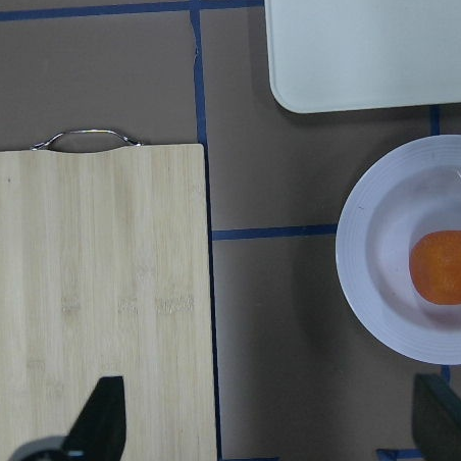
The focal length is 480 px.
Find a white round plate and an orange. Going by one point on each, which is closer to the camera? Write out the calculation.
White round plate: at (444, 181), depth ≈ 47.6 cm
Orange: at (453, 262), depth ≈ 42.7 cm
Comparison: 42.7 < 47.6
Closer: orange
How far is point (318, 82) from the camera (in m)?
0.49
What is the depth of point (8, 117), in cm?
49.8
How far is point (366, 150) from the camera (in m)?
0.50
